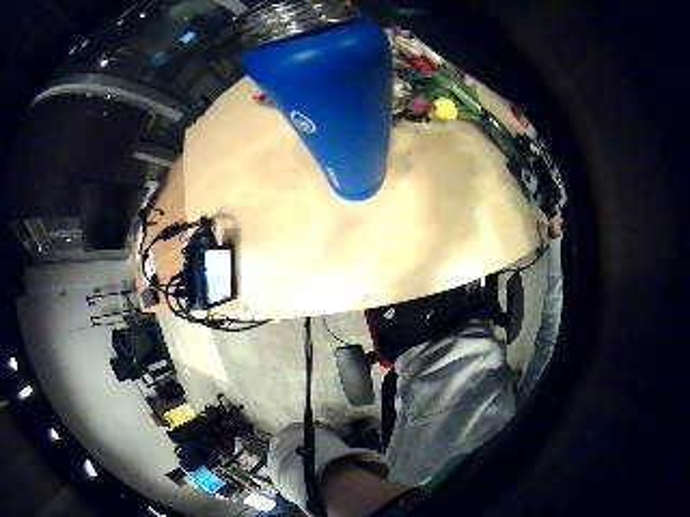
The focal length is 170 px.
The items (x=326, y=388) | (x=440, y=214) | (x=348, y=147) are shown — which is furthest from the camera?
(x=326, y=388)

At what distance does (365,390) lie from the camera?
0.389 m

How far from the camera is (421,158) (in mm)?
210

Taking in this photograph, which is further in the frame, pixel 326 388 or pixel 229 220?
pixel 326 388

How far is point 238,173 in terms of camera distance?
0.389m

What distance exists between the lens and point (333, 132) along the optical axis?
0.095 meters

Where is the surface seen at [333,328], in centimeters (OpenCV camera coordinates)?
(26.2, 45.6, 111.5)

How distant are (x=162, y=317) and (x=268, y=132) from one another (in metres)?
3.503

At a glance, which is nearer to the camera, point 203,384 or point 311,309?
point 311,309

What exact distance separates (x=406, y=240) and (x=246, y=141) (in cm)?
44.3

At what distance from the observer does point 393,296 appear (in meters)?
0.254

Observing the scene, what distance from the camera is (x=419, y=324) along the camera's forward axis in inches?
15.89

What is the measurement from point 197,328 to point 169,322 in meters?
1.029

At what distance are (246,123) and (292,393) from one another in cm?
187.1

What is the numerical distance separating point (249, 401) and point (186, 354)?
53.41 inches

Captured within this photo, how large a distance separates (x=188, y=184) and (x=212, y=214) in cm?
21.6

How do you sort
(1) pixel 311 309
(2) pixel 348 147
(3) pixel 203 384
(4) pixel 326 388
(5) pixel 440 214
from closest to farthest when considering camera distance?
(2) pixel 348 147 < (5) pixel 440 214 < (1) pixel 311 309 < (4) pixel 326 388 < (3) pixel 203 384

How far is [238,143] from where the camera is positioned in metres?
0.387

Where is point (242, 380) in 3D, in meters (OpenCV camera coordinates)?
(-0.601, 1.331, 1.609)

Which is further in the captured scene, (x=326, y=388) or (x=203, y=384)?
(x=203, y=384)

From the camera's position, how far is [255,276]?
1.245ft

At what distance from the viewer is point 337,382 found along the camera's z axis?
3.659 ft

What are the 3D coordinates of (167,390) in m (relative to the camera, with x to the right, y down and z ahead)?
(-2.693, 2.687, 2.320)
